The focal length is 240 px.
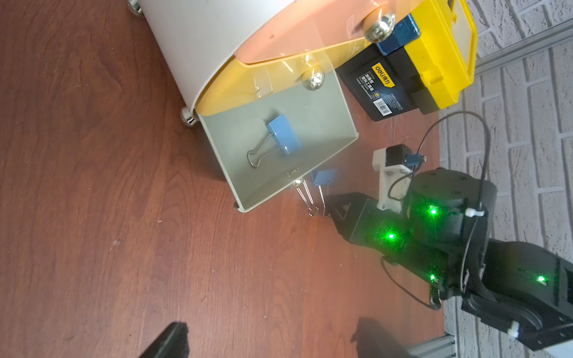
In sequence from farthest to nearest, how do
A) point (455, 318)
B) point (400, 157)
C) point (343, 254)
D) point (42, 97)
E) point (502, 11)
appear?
point (455, 318), point (502, 11), point (343, 254), point (400, 157), point (42, 97)

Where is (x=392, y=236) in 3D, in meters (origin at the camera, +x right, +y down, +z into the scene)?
(0.140, 0.072, 0.328)

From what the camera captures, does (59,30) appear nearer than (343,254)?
Yes

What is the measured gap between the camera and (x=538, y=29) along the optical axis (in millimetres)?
653

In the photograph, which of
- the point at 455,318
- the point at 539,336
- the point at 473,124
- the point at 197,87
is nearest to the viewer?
the point at 197,87

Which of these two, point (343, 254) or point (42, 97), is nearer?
point (42, 97)

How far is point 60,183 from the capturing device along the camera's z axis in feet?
0.715

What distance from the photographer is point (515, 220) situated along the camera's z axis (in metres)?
0.645

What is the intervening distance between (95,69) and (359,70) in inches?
16.26

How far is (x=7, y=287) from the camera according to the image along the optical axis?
0.187 meters

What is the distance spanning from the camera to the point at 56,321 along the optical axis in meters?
0.203

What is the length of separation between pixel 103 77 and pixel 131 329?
0.813 feet

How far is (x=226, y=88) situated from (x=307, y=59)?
7.9cm

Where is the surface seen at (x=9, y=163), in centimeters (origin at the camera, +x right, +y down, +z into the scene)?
(-24.0, -1.3, 19.9)

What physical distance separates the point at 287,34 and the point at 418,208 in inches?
8.89

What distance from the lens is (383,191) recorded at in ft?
1.193

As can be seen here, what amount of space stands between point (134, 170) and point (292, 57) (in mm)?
201

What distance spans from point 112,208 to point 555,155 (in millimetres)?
909

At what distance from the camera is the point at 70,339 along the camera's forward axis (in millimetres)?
207

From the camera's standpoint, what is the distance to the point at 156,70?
285mm

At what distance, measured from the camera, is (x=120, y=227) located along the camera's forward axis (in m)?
0.243

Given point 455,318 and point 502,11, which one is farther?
point 455,318

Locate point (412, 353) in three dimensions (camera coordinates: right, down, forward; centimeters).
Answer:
(28.5, 37.1, 54.9)
